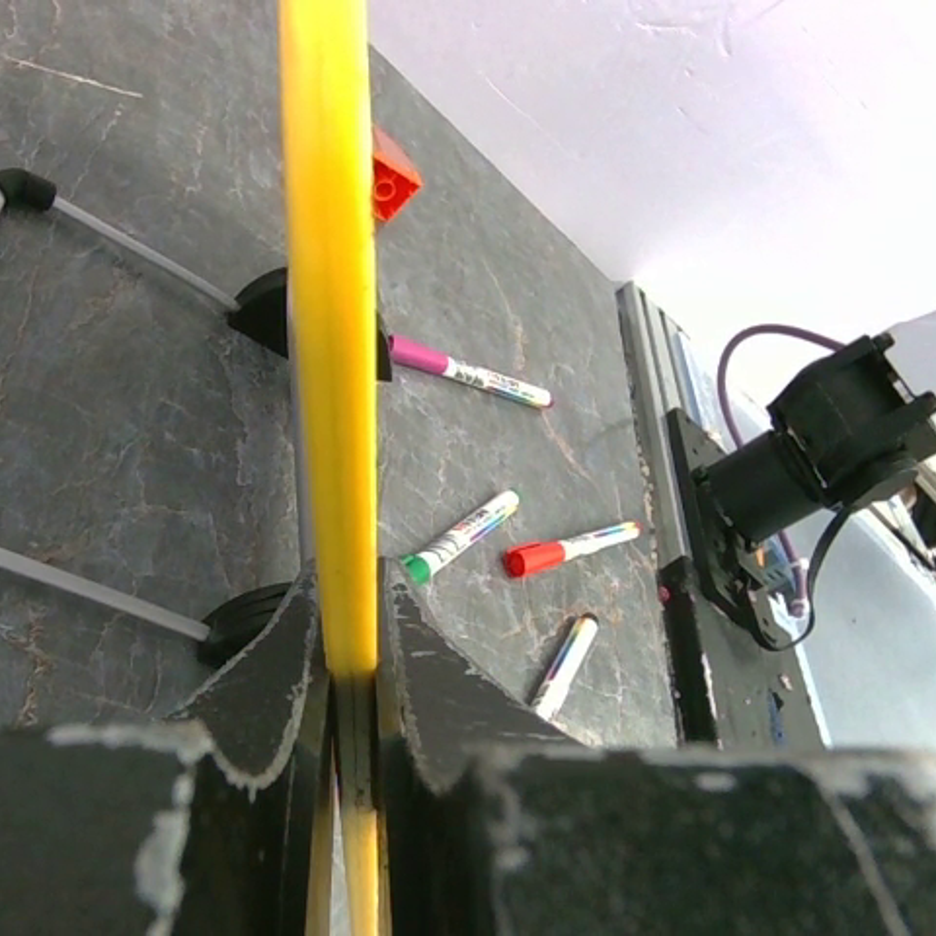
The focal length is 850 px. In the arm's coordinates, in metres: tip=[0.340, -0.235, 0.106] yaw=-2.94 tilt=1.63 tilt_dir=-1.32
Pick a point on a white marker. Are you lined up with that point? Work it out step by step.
White marker: at (570, 658)
Where the gripper would land if lowered vertically: (116, 774)
Error right in the picture ≈ 0.186 m
Error up in the picture ≈ 0.101 m
Picture right, in the arm's axes = (cos(yaw), sin(yaw)) = (cos(-2.94), sin(-2.94)) = (-0.980, -0.200)
Picture up, in the arm's axes = (-sin(yaw), cos(yaw)) = (0.200, -0.980)
Move = error right × picture right + error up × picture up = 0.186 × (-0.980, -0.200) + 0.101 × (0.200, -0.980) = (-0.162, -0.136) m
Goal = tip + move = (0.340, -0.235) + (-0.162, -0.136) = (0.178, -0.371) m
Distance to move = √((-0.162)² + (-0.136)²) = 0.212 m
Lined up (within 0.02 m)? 0.212 ≥ 0.02, so no
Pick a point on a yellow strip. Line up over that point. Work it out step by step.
Yellow strip: at (328, 184)
Where the gripper would land if lowered vertically: (116, 774)
Error right in the picture ≈ -0.054 m (measured in the arm's xy plane; from this camera angle, the point appears right of the landing spot)
Error up in the picture ≈ -0.032 m (measured in the arm's xy plane; from this camera angle, the point appears above the landing spot)
Picture right, in the arm's axes = (cos(yaw), sin(yaw)) = (cos(-2.94), sin(-2.94)) = (-0.980, -0.200)
Picture up, in the arm's axes = (-sin(yaw), cos(yaw)) = (0.200, -0.980)
Move = error right × picture right + error up × picture up = -0.054 × (-0.980, -0.200) + (-0.032) × (0.200, -0.980) = (0.047, 0.042) m
Goal = tip + move = (0.340, -0.235) + (0.047, 0.042) = (0.387, -0.193) m
Distance to move = √(0.047² + 0.042²) = 0.063 m
Lined up to begin with (within 0.02 m)? 0.063 ≥ 0.02, so no
